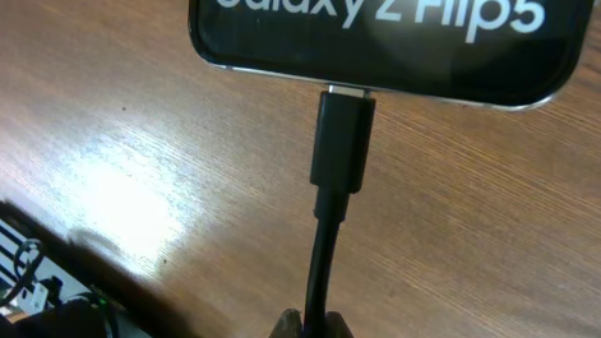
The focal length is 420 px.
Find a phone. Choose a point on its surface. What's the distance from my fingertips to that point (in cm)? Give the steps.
Where the fingertips would meet: at (316, 331), depth ≈ 9.5 cm
Phone: at (447, 24), depth ≈ 6.6 cm
Ahead = object depth − fingertip depth = 6.6 − 9.5 = -2.9 cm
Right of the fingertips ≈ 2.1 cm
Down from the fingertips ≈ -5.9 cm
Distance = √(ahead² + right² + down²) = √((-2.9)² + 2.1² + (-5.9)²) = 6.9 cm
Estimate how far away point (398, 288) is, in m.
0.31
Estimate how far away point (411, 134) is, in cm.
30.2
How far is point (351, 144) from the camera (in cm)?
8.2
